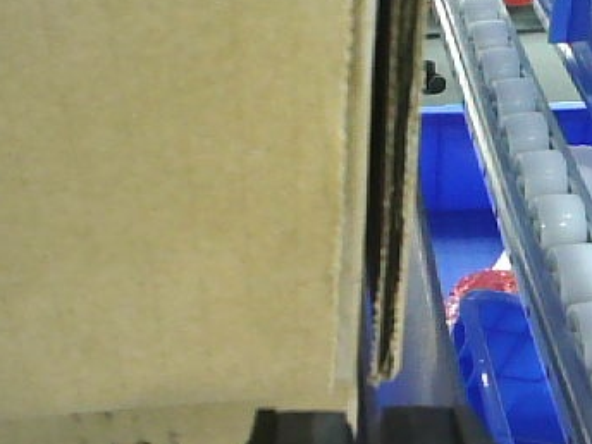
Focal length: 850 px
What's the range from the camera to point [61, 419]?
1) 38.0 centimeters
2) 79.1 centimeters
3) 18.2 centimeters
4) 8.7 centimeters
3)
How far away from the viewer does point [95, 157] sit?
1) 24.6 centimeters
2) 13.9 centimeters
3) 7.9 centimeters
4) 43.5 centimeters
2)
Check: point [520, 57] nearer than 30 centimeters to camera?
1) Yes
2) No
2)
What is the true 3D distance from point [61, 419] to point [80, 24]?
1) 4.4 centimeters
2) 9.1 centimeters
2)
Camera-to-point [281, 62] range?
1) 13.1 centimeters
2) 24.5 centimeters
1)
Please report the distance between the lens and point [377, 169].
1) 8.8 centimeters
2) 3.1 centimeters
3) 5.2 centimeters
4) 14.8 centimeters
4)
